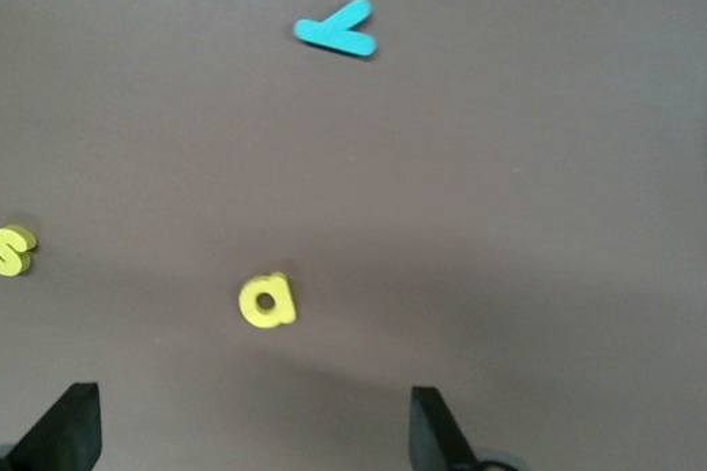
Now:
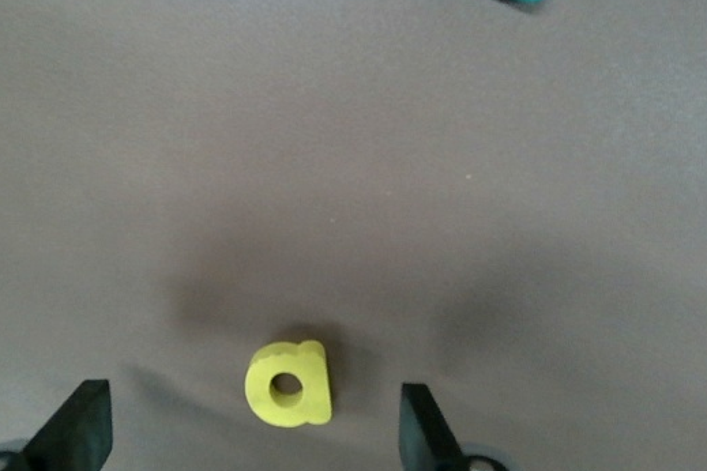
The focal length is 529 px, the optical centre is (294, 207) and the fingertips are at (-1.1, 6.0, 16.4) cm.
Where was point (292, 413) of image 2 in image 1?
[271, 318]
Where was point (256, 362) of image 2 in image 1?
[245, 289]
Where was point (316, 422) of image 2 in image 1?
[287, 322]
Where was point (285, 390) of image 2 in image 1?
[264, 304]
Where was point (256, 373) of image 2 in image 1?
[245, 296]
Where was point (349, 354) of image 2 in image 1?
[302, 278]
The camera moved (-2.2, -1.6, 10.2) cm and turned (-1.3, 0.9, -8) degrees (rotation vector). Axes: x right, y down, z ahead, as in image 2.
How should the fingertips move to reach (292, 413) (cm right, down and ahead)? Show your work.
In image 1: (271, 318)
Lens distortion: small
Without the rotation = (271, 318) rotated by (1.3, -0.9, 8) degrees = (248, 301)
Disparity in y = 301 - 413 = -112 px
Pixels from centre = 301 - 207 = 94 px
Depth = (focal length * move down - pixels from centre * move ahead) / disparity = (529 * (-1.6) - 94 * 10.2) / (-112) = (-846.4 - 958.8) / (-112) = -1805.2 / (-112) = 16.1 cm
Right of the camera = (x - centre x) * depth / focal length = (292 - 294) * 16.1 / 529 = -0.1 cm
Down from the camera = (y - centre y) * depth / focal length = (413 - 207) * 16.1 / 529 = 6.3 cm
From the fingertips = (right, down, depth) - fingertips = (-0.1, 6.3, 16.1) - (-1.1, 6.0, 16.4) = (1.0, 0.3, -0.3) cm
Between the fingers? yes
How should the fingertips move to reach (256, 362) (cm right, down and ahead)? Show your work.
In image 1: (245, 289)
Lens distortion: small
Without the rotation = (245, 289) rotated by (1.3, -0.9, 8) degrees = (227, 269)
Disparity in y = 269 - 362 = -93 px
Pixels from centre = 269 - 207 = 62 px
Depth = (focal length * move down - pixels from centre * move ahead) / disparity = (529 * (-1.6) - 62 * 10.2) / (-93) = (-846.4 - 632.4) / (-93) = -1478.8 / (-93) = 15.9 cm
Right of the camera = (x - centre x) * depth / focal length = (256 - 294) * 15.9 / 529 = -1.1 cm
Down from the camera = (y - centre y) * depth / focal length = (362 - 207) * 15.9 / 529 = 4.7 cm
From the fingertips = (right, down, depth) - fingertips = (-1.1, 4.7, 15.9) - (-1.1, 6.0, 16.4) = (0.0, -1.3, -0.5) cm
Between the fingers? maybe
